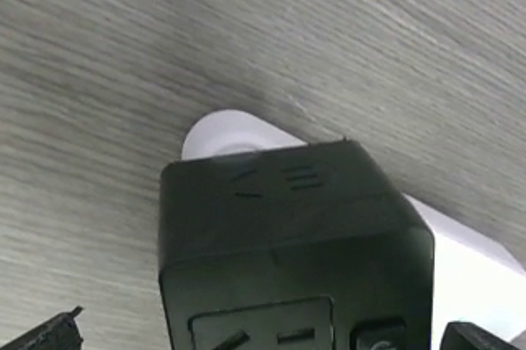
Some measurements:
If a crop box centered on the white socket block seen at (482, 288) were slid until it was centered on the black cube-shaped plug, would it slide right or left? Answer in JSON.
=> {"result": "left"}
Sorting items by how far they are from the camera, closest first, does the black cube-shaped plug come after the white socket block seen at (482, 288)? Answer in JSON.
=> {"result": "no"}
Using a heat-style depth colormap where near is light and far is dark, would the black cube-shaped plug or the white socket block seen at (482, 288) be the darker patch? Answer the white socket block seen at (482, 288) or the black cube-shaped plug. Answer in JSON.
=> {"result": "the white socket block"}
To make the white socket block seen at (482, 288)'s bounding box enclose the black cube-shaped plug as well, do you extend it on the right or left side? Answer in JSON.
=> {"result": "left"}
